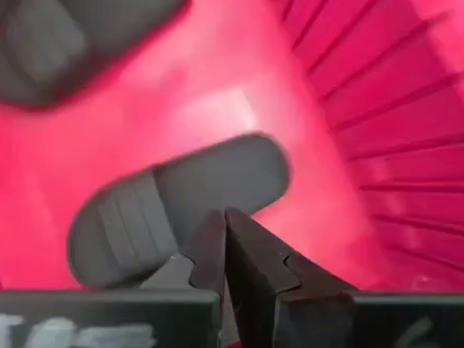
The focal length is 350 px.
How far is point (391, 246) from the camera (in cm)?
34.7
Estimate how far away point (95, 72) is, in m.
0.376
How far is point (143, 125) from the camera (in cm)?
38.2
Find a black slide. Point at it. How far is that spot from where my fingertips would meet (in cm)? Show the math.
Where the fingertips would meet: at (225, 219), depth ≈ 10.9 cm
Black slide: at (142, 217), depth ≈ 31.6 cm
Forward = object depth - fingertip depth = 31.6 - 10.9 = 20.7 cm
Right of the fingertips ≈ -5.6 cm
Down from the fingertips ≈ 3.3 cm
Total distance = sqrt(forward^2 + right^2 + down^2) = sqrt(20.7^2 + (-5.6)^2 + 3.3^2) = 21.7 cm
